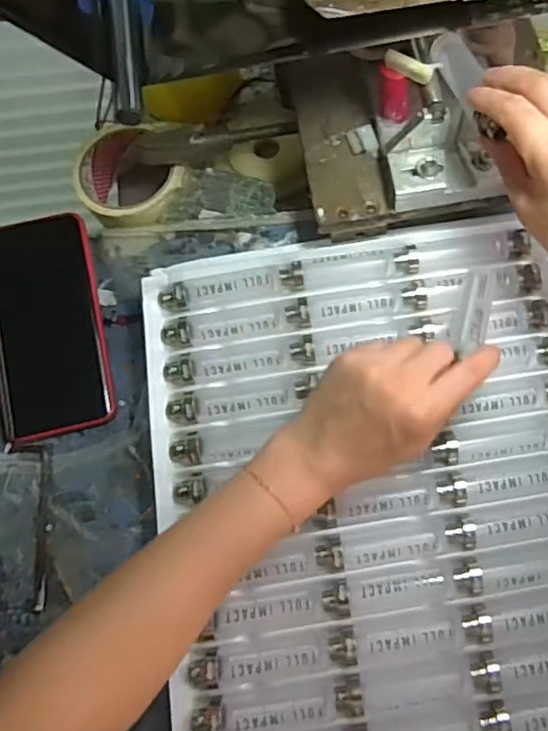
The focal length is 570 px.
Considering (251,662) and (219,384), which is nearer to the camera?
(251,662)

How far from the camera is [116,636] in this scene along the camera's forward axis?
0.30 meters

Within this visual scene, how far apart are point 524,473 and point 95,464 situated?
301 mm

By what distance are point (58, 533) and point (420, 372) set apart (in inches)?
11.20

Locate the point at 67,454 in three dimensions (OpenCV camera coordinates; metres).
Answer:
(-0.144, 0.062, 0.445)

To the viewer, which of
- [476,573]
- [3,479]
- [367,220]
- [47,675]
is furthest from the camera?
[3,479]

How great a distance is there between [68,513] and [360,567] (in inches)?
8.30

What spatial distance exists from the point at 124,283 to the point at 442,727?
0.37 metres

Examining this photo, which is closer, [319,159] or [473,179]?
[473,179]

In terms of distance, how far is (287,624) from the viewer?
1.244ft

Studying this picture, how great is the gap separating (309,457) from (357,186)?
19.7 cm

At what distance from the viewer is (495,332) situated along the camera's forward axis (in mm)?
388

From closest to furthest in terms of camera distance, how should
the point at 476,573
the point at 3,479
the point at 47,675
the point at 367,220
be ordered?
1. the point at 47,675
2. the point at 476,573
3. the point at 367,220
4. the point at 3,479

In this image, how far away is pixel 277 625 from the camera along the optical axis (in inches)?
14.99

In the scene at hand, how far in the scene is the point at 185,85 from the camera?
1.853ft

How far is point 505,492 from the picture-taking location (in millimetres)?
356

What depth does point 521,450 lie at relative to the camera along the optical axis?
1.195 ft

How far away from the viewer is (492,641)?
34.5 cm

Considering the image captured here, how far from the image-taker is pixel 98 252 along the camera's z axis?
46.9 centimetres

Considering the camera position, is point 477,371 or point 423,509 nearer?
point 477,371

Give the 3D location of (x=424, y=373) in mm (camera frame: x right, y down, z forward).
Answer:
(84, 4, 305)

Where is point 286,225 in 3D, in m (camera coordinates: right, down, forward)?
(0.012, -0.114, 0.458)

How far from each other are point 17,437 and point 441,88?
1.248 feet
